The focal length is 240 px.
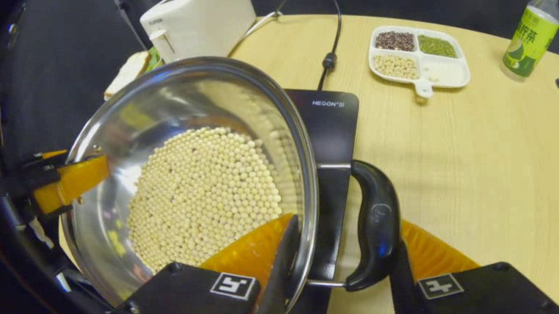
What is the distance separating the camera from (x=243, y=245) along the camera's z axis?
11.1cm

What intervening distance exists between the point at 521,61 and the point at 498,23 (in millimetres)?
289

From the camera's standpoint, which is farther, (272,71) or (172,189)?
(272,71)

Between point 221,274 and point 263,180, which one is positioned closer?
point 221,274

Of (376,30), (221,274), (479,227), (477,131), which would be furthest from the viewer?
(376,30)

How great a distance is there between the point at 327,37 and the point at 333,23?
0.206 ft

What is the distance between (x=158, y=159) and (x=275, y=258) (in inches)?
7.47

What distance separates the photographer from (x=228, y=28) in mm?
354

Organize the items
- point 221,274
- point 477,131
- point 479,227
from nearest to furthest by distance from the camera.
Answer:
1. point 221,274
2. point 479,227
3. point 477,131

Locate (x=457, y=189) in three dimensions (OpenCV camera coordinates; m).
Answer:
(0.171, 0.043, 0.183)

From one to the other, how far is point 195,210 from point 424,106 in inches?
10.95

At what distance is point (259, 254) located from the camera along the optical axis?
0.103 meters

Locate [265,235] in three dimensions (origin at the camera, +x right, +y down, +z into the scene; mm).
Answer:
(-9, 48, 123)

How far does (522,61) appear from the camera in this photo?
170 millimetres

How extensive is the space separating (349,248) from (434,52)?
1.063 ft

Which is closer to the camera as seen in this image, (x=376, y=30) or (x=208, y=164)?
(x=208, y=164)

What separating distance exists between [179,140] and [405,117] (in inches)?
9.89

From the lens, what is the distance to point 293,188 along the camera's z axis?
164 millimetres

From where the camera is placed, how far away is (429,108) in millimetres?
234

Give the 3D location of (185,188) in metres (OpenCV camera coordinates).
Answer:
(-0.089, 0.035, 0.208)

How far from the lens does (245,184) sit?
0.195 m

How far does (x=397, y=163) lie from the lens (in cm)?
21.5

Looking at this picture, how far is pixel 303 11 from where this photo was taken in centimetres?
46.2
